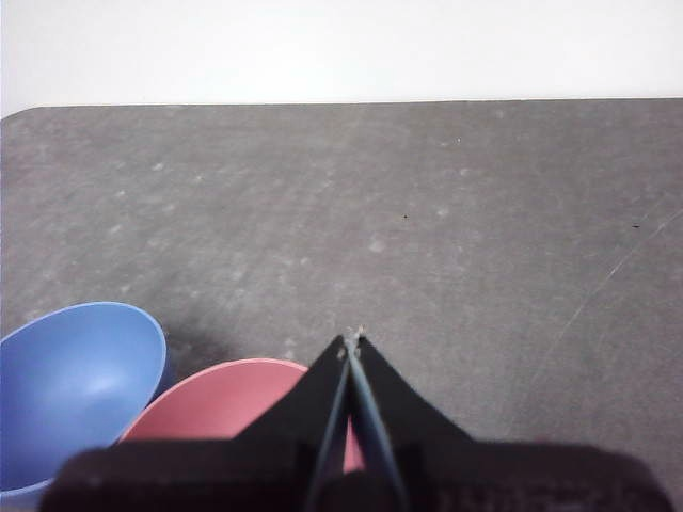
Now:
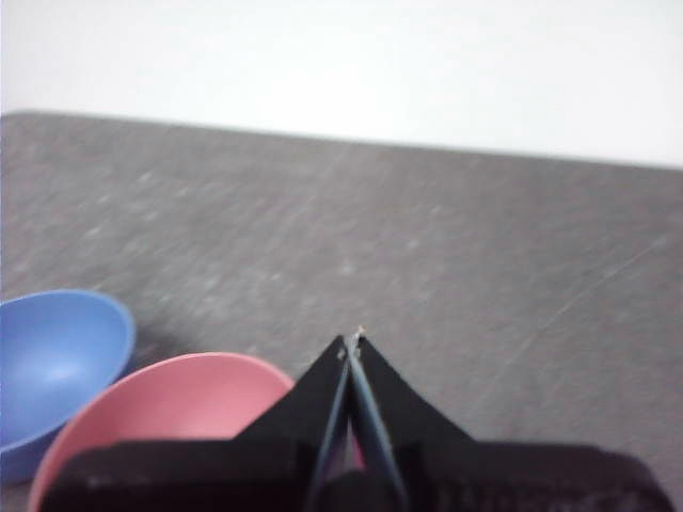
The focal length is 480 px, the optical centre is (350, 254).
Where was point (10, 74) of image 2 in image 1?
[10, 71]
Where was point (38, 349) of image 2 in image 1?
[74, 363]
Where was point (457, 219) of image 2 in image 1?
[488, 179]
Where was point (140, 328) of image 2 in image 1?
[172, 330]
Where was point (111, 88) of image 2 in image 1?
[113, 74]
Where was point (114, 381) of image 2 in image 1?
[154, 396]
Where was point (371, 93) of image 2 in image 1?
[384, 49]
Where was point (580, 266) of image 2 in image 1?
[628, 219]
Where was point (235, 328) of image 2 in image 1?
[268, 320]
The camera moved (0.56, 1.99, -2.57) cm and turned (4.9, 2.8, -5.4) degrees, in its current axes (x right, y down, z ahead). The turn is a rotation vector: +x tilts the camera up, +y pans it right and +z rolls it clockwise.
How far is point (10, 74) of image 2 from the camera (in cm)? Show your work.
Same point in image 1: (10, 71)
Lens distortion: small
With the camera's turn undone = (10, 71) rotated by (-4.9, -2.8, 5.4) degrees = (2, 79)
Disparity in x = 2 - 10 = -8 px, too small to triangulate
Depth ≈ 90.5 cm
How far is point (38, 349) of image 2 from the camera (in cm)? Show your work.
Same point in image 1: (74, 363)
Lens distortion: small
With the camera's turn undone = (74, 363) rotated by (-4.9, -2.8, 5.4) degrees = (24, 382)
Disparity in y = 382 - 349 = 33 px
Pixels from centre = 382 - 254 = 128 px
Depth = (focal length * move down - pixels from centre * move ahead) / disparity = (480 * 1.99 - 128 * (-2.57)) / 33 = (955.2 - (-328.96)) / 33 = 1284.16 / 33 = 38.9 cm
